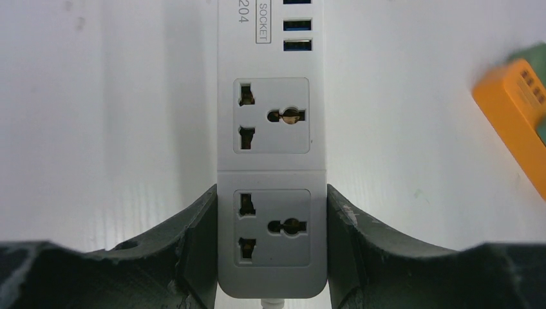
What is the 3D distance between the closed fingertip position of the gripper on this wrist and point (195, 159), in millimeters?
73

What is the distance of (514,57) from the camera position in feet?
1.02

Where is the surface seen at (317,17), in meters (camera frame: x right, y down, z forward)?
(0.018, -0.061, 0.122)

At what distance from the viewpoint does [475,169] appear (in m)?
0.28

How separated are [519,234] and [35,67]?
0.44m

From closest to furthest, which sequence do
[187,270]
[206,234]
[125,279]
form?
[125,279], [187,270], [206,234]

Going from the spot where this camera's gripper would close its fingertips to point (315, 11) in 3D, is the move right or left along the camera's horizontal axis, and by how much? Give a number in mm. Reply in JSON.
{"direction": "right", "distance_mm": 19}

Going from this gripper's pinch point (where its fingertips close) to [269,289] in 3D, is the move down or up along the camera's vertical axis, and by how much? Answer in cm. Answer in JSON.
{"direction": "down", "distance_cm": 3.8}

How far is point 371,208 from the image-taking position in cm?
23.5

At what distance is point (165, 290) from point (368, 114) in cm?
21.9

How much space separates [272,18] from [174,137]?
110mm

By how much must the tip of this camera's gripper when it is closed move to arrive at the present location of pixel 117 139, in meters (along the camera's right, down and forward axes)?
(-0.103, -0.029, 0.032)

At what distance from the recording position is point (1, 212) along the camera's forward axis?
158 millimetres

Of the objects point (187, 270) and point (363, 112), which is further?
point (363, 112)

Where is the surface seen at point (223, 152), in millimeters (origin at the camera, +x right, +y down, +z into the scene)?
(-23, -1, 120)

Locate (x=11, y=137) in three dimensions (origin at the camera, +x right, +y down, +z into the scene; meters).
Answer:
(-0.158, -0.011, 0.164)

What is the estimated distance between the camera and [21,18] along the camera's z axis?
17.2 centimetres

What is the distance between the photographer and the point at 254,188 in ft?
0.39

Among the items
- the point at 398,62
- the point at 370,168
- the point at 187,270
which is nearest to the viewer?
the point at 187,270

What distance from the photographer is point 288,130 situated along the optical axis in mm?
120

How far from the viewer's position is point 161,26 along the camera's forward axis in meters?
0.20

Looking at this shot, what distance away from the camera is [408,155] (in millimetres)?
253

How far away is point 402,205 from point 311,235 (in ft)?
0.52

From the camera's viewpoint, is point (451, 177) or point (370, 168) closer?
point (370, 168)

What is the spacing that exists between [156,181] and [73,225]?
53 millimetres

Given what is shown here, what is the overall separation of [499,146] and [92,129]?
372 millimetres

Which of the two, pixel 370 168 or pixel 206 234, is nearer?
pixel 206 234
